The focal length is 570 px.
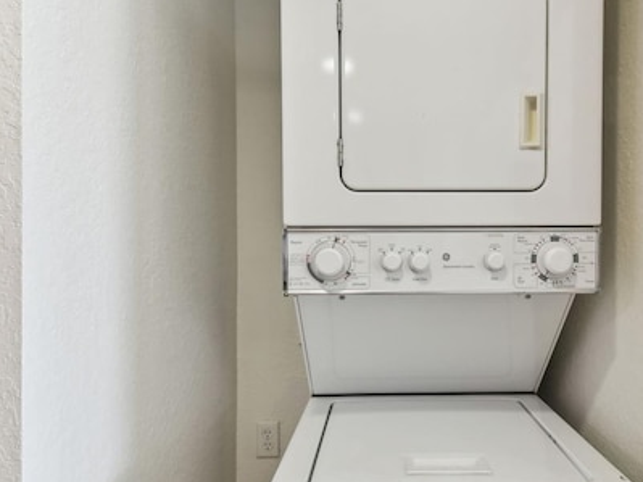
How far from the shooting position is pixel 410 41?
1370mm

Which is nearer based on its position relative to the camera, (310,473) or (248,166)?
(310,473)

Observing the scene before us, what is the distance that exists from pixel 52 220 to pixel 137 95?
504 mm

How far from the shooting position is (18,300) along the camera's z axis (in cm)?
95

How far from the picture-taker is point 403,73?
4.50ft

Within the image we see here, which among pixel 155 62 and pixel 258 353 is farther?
pixel 258 353

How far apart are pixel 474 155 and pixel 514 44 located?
282mm

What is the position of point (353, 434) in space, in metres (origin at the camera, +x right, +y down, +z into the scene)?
(0.08, 0.48, 1.39)

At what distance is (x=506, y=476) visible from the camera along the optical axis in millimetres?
1087

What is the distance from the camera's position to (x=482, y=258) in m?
1.36

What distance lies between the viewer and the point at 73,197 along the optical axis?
1.13 metres

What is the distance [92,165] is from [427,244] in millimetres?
740

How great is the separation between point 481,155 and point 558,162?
190 mm

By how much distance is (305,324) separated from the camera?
1579mm

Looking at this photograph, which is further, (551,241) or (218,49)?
(218,49)

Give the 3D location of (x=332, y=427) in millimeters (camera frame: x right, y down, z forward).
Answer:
(31, 482, 1455)

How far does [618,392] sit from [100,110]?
1354 mm

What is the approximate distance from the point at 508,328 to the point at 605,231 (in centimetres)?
37

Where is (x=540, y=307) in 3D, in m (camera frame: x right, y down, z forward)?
(0.60, 0.18, 1.50)

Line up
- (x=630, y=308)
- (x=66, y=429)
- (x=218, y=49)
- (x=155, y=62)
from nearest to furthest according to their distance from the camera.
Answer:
1. (x=66, y=429)
2. (x=630, y=308)
3. (x=155, y=62)
4. (x=218, y=49)

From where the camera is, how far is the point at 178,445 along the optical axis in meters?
1.65

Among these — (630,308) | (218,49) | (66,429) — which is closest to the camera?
(66,429)

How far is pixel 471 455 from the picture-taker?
1.22 meters
